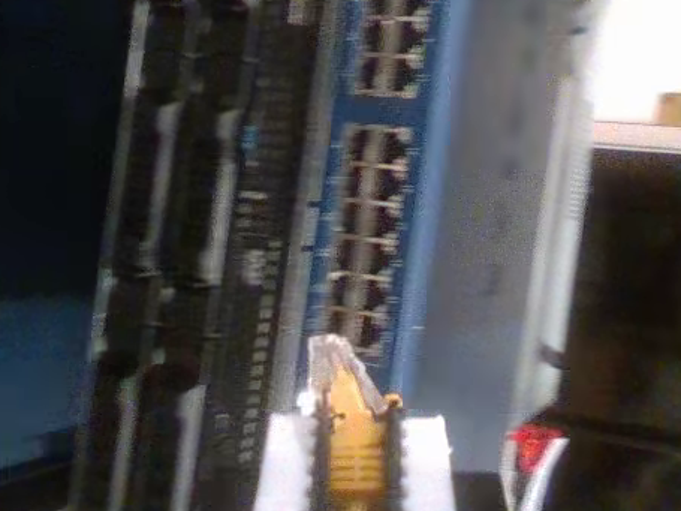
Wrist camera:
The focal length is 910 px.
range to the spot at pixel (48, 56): 47.2 cm
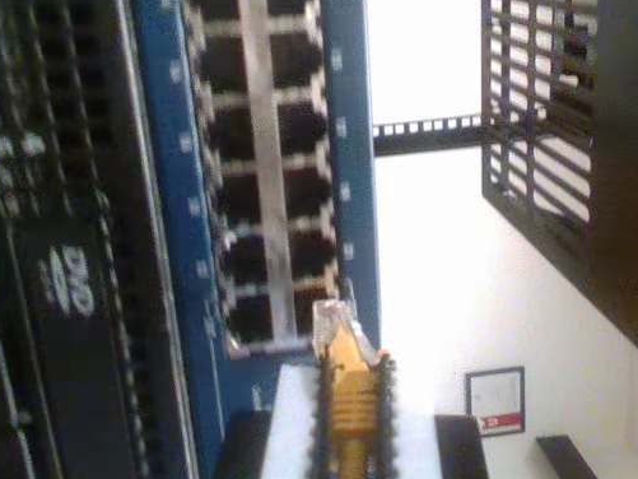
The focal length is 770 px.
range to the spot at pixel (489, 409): 357.8 cm
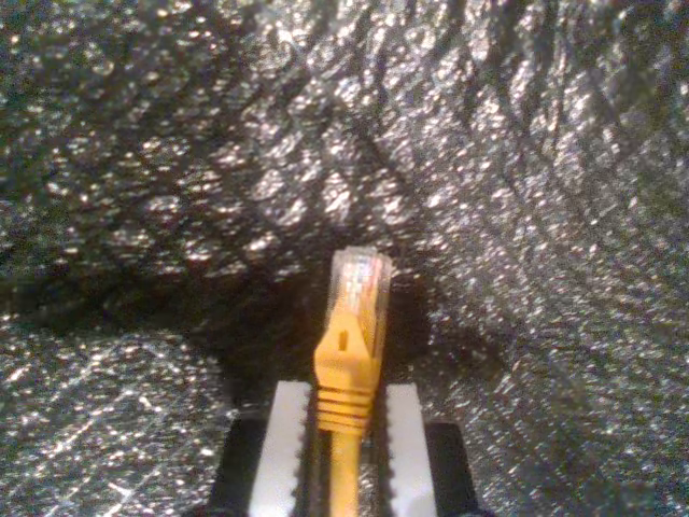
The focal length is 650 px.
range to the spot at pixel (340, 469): 13.5 cm
